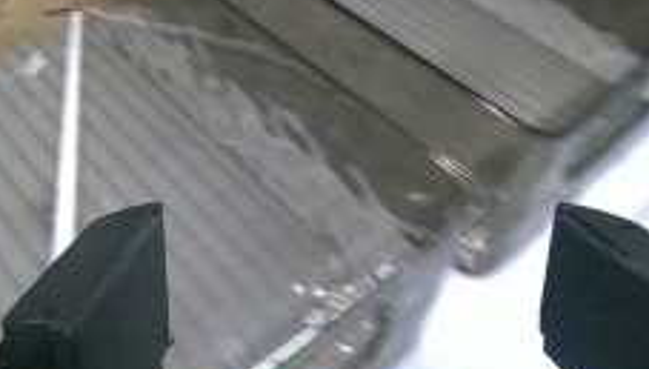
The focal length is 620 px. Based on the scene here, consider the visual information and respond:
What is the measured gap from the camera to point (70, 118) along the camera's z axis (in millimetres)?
274

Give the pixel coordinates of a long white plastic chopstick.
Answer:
(67, 121)

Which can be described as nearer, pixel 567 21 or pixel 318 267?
pixel 318 267

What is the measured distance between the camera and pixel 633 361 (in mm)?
81

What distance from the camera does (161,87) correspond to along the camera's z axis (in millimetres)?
291

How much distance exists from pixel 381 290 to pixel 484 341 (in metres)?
0.093

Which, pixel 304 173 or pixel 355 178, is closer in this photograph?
pixel 355 178

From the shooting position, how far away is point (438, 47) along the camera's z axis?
0.335 meters

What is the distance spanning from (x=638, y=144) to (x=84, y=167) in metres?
0.252

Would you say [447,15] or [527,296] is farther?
[447,15]

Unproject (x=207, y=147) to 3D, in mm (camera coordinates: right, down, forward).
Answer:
(-51, -16, 270)

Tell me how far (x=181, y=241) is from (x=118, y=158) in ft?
0.172

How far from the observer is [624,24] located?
1.026 ft

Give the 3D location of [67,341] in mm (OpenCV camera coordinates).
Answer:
(-28, 17, 65)

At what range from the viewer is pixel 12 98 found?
0.280 meters

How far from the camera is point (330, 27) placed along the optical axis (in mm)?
222

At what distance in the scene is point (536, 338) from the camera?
22.5cm

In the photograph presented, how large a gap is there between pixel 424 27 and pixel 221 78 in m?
0.146
